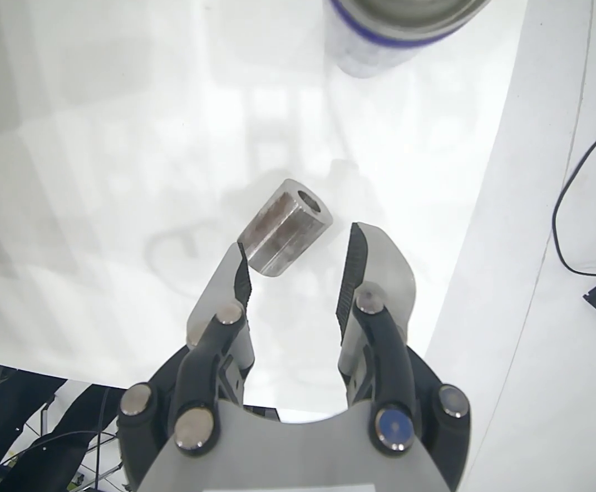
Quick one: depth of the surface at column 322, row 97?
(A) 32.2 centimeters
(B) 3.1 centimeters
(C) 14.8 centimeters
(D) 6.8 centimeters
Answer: C
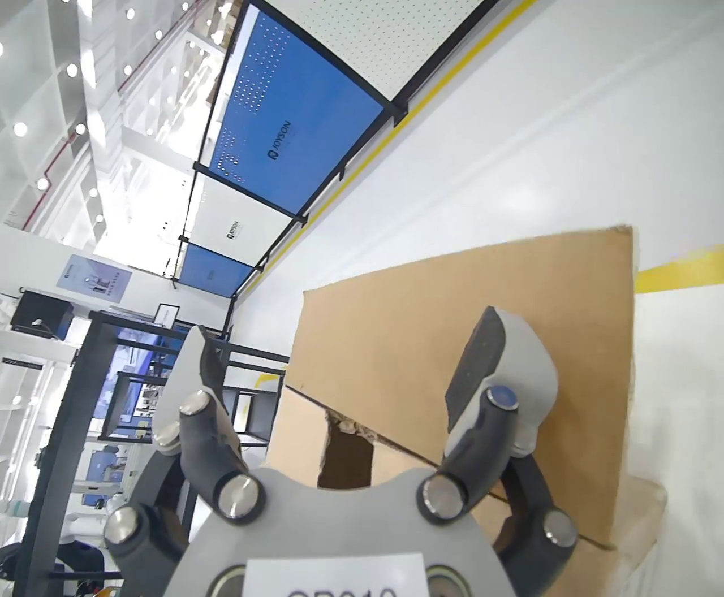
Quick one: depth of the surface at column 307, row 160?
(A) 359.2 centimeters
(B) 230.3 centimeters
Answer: B
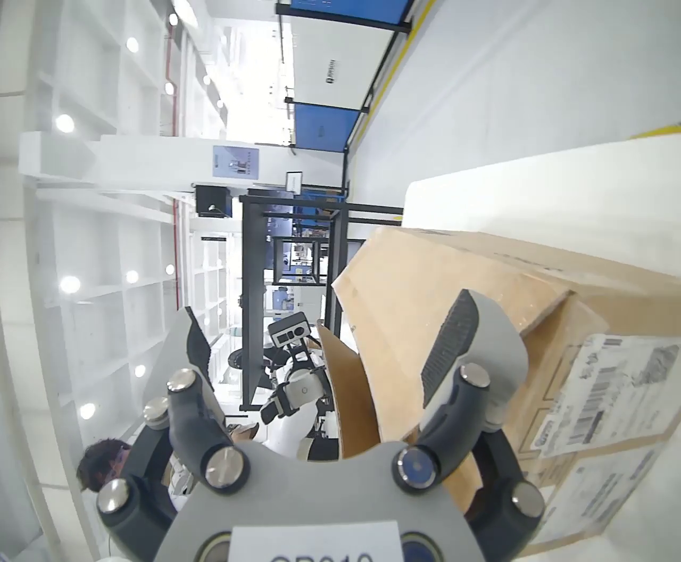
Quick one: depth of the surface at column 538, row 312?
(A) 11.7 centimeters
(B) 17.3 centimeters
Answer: A
